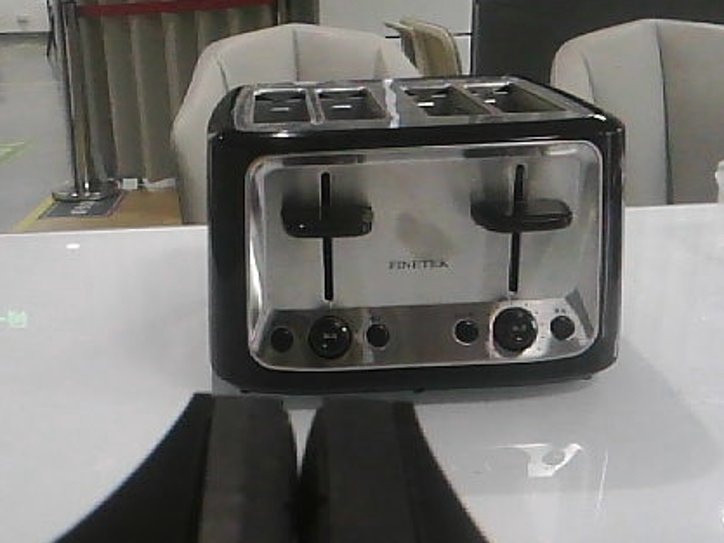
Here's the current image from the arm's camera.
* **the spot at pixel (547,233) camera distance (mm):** 521
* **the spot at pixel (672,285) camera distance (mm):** 743
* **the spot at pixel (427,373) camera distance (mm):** 537
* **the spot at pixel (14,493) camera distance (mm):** 456
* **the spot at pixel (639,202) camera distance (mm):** 1404
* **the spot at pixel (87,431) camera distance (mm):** 518
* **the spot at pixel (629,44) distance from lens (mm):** 1408
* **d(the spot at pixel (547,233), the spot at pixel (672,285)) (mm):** 270
